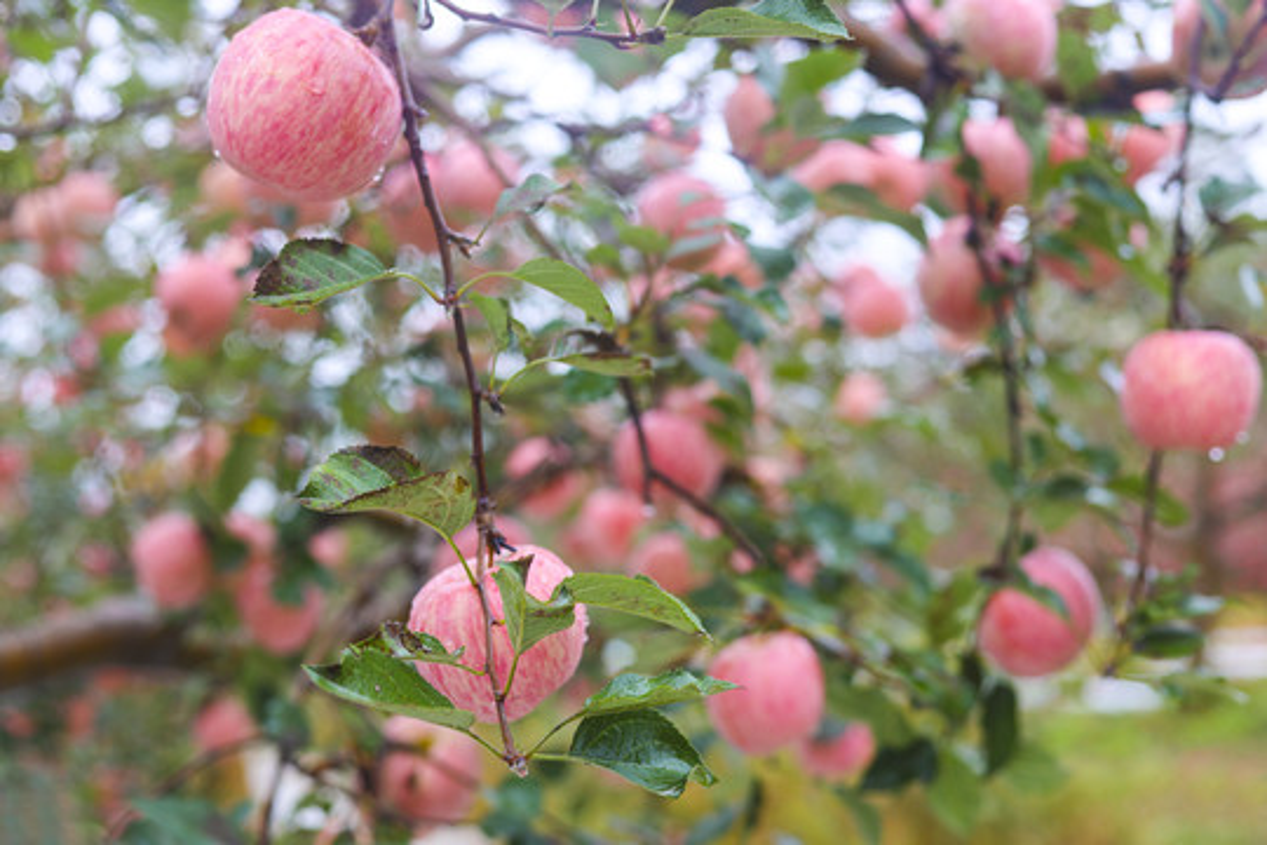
(1) Range to the thin twig at pixel (x=1174, y=322) in m? Roughly is fine. Leave out the unit.
Solution: 0.96
(2) Range to the green leaf at pixel (x=320, y=273) in m? Roughly is fine. Leave out the unit.
Solution: 0.59
(3) Range to the apple at pixel (x=303, y=106) in m? Roughly is fine. Leave out the unit.
Solution: 0.62
(4) Whats the length of the thin twig at pixel (x=1174, y=322)
[m] Roughly is fine. Leave out the unit.
Solution: 0.41
